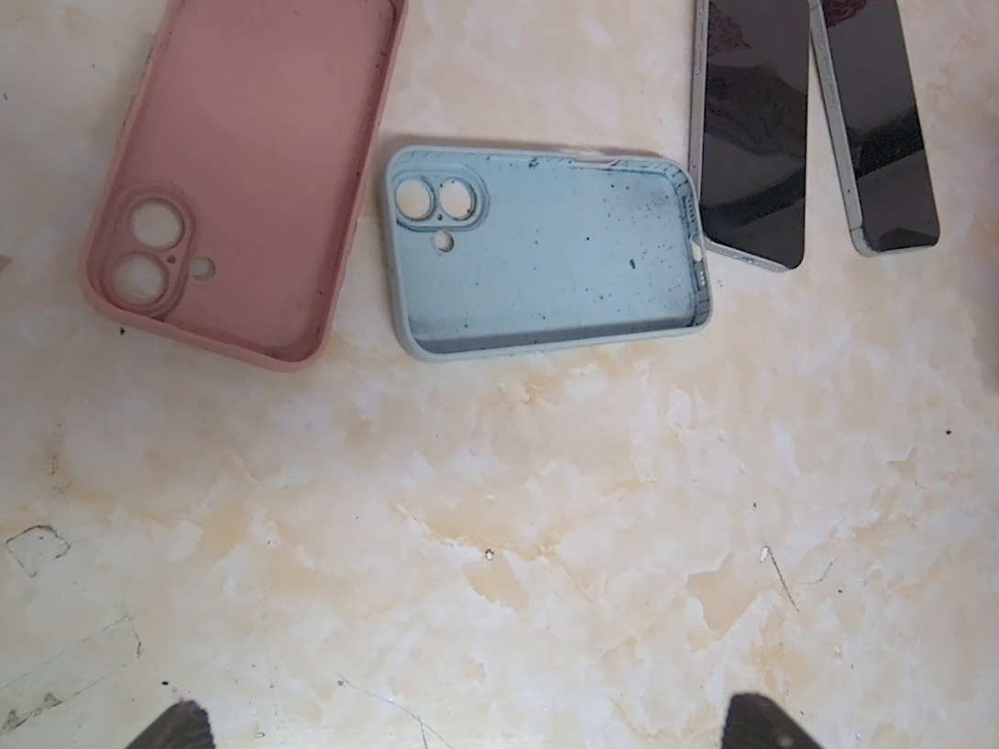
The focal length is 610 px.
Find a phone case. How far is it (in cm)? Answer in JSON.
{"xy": [567, 262], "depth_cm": 25.8}
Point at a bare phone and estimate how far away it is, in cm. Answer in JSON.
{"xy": [854, 14], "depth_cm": 34.8}
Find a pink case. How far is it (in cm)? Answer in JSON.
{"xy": [256, 105], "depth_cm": 21.1}
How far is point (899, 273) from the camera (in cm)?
35.2
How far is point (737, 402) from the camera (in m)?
0.29
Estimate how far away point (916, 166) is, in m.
0.36
